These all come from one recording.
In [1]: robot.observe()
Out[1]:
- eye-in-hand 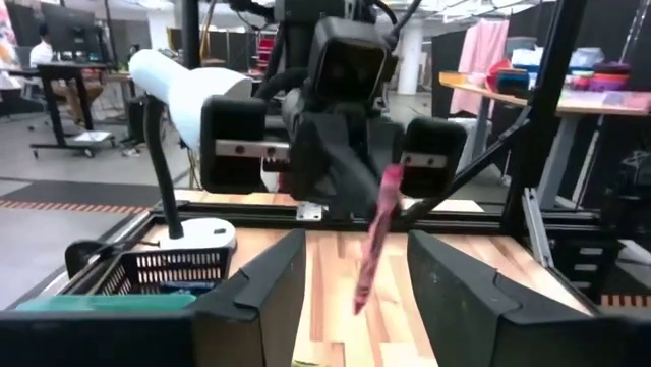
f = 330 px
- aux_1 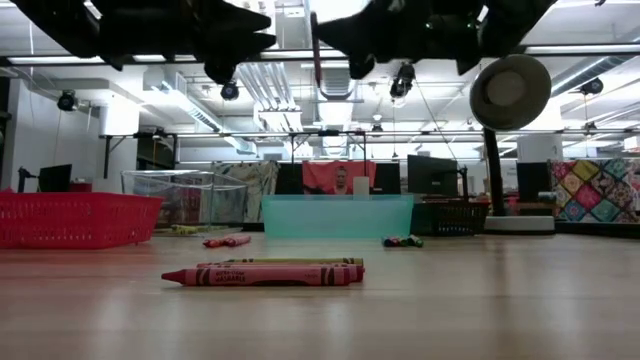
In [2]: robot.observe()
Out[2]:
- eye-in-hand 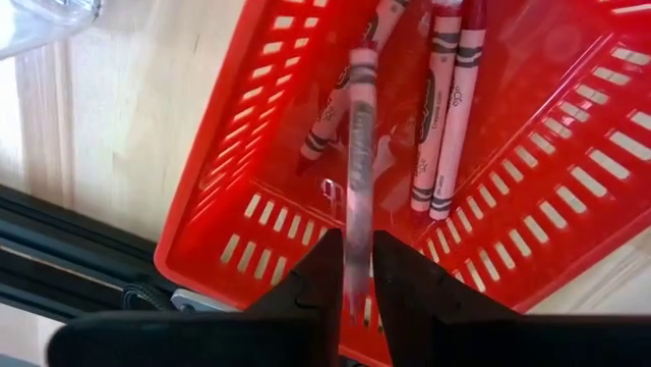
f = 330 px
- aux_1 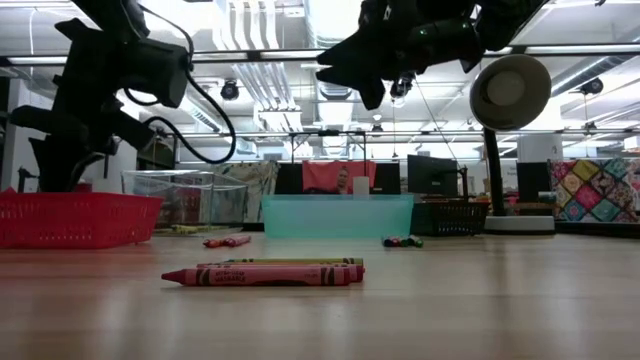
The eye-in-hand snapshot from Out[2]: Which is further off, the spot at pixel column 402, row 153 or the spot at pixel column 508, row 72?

The spot at pixel column 402, row 153

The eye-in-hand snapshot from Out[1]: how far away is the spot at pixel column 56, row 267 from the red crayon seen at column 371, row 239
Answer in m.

2.324 meters

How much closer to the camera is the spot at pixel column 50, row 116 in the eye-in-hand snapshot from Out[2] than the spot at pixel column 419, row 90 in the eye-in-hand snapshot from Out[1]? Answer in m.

3.825 meters

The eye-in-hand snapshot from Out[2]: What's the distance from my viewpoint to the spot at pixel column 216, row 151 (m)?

0.095 meters

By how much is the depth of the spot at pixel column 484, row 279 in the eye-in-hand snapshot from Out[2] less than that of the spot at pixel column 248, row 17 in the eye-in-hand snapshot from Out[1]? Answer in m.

0.998 meters

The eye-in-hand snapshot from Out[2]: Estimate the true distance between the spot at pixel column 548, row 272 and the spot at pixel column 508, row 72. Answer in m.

0.070 meters

